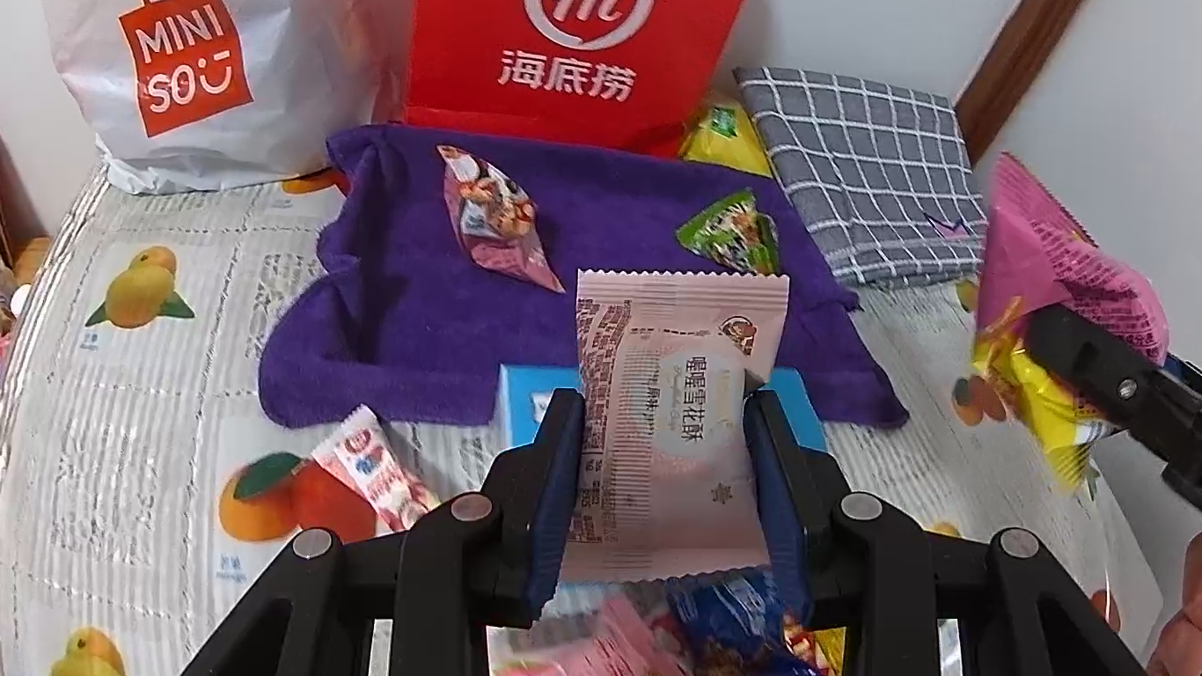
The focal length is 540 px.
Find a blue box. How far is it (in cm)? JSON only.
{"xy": [524, 404], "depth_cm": 21.4}
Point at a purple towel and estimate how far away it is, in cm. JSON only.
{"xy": [392, 290], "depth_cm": 29.0}
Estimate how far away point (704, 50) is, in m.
0.375
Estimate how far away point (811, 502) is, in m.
0.076
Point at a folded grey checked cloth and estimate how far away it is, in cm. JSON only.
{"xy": [868, 166], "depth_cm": 52.1}
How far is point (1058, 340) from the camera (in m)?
0.123
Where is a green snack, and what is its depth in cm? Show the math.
Position in the image: (731, 232)
Edges: (681, 246), (775, 231)
Apparent span = sqrt((775 - 681)**2 + (246 - 231)**2) = 95 px
Physical span ~ 7.2 cm
Distance from the camera = focal length * physical span / apparent span = 540 * 7.2 / 95 = 40.9 cm
